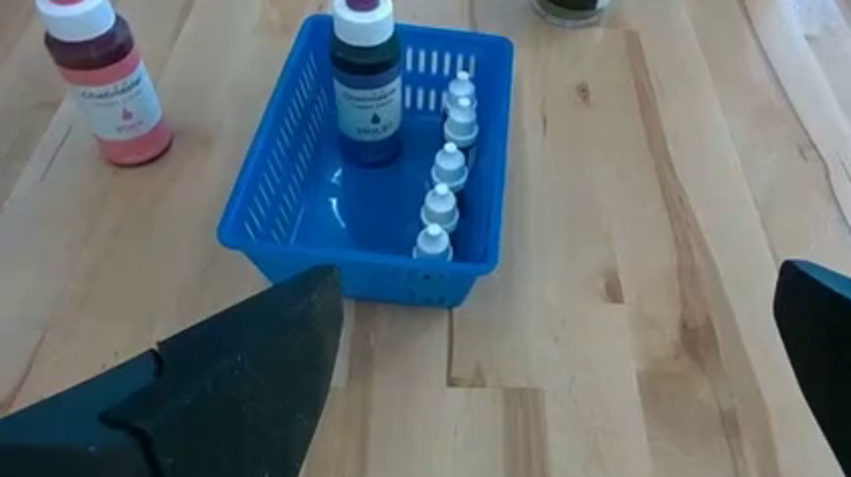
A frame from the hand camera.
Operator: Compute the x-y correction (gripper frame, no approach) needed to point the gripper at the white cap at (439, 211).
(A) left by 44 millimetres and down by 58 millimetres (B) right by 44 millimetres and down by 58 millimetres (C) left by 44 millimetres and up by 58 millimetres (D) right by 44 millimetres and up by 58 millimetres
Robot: A
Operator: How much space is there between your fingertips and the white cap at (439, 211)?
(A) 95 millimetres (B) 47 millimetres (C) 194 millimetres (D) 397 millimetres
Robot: C
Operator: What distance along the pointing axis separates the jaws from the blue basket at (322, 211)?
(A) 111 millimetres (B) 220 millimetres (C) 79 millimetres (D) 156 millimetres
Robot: B
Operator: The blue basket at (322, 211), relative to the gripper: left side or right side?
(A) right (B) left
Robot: B
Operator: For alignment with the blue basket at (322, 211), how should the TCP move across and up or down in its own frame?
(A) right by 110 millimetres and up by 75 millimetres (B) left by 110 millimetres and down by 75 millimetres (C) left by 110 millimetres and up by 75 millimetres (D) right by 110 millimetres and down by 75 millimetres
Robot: B
